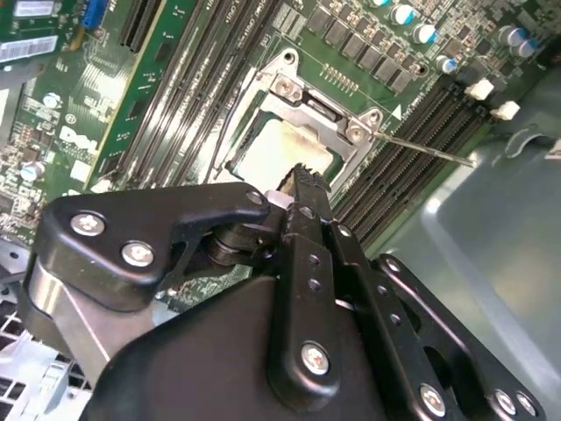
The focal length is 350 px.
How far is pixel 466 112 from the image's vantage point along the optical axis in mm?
186

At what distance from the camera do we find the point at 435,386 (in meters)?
0.069

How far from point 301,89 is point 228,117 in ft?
0.135

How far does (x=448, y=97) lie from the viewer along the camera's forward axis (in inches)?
7.20

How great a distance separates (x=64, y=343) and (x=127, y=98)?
111 mm

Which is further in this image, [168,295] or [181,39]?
[168,295]

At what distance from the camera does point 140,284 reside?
0.215 ft

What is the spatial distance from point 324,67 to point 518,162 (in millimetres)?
112

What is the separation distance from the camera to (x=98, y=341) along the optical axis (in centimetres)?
6.1

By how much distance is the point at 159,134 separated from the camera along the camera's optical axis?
0.187 metres

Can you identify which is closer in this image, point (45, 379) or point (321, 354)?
point (321, 354)

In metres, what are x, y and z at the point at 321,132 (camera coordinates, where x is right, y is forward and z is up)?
(0.023, 0.186, 0.041)

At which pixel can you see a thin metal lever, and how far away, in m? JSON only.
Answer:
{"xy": [424, 148], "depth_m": 0.199}

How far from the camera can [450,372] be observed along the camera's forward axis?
0.092 metres

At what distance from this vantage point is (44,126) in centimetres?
18.6

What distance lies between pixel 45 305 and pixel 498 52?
21.5cm

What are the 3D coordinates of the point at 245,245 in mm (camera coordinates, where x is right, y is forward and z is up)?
(-10, 109, -11)

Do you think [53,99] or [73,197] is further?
[53,99]
